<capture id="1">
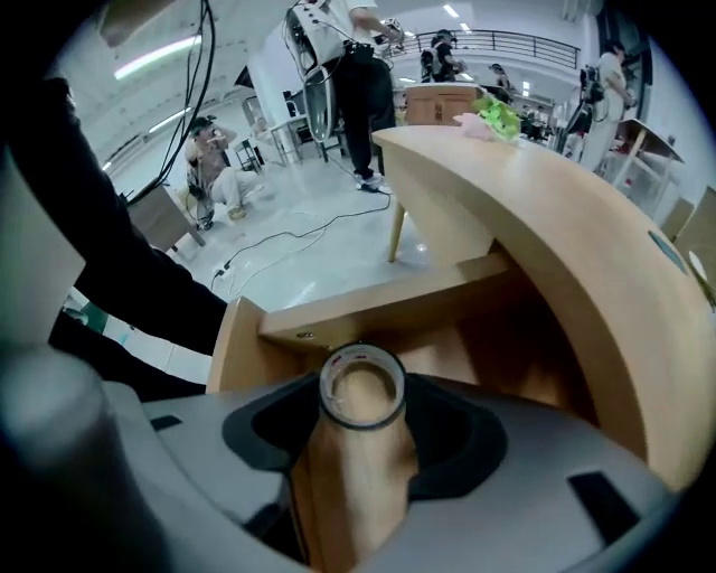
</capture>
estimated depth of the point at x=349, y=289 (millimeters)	668
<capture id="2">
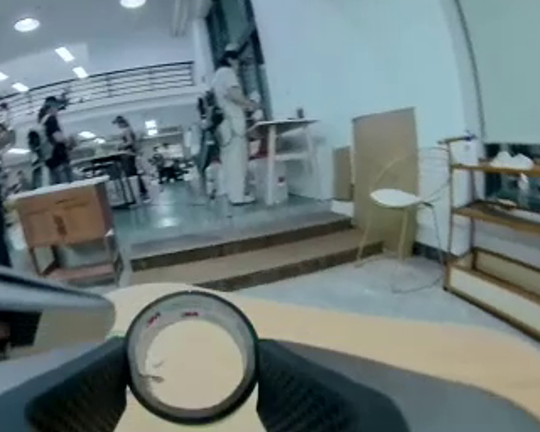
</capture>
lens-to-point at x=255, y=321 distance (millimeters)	496
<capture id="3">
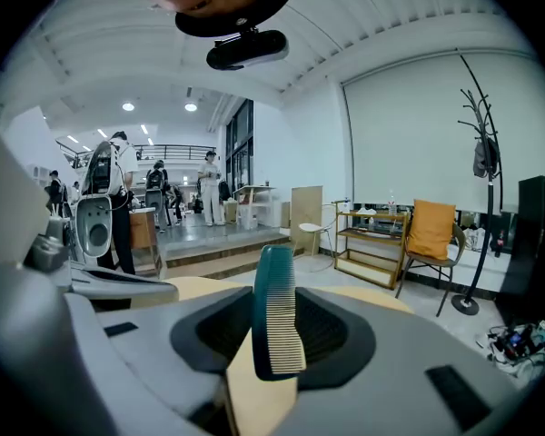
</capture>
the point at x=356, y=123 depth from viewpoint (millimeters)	1471
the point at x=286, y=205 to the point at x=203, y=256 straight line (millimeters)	1585
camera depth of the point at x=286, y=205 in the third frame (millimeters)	2456
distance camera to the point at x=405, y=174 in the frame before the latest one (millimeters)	1801
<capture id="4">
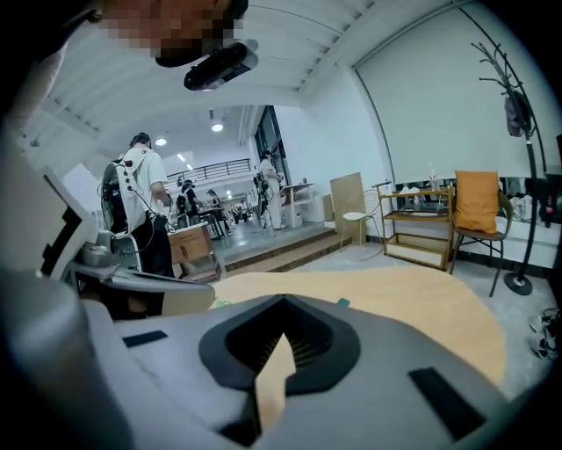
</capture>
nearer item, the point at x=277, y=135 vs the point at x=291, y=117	point at x=291, y=117
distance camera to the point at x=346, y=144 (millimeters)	1615
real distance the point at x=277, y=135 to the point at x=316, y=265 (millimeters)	4326
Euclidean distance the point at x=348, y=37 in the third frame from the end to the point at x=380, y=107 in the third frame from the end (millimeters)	658
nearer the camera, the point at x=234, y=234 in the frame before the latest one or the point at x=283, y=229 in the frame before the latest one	point at x=234, y=234 in the frame before the latest one
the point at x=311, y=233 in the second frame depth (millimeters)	2049
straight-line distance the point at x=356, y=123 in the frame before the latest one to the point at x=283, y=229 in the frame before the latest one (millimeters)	1997
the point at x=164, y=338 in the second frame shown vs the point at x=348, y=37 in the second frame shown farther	point at x=348, y=37 in the second frame shown
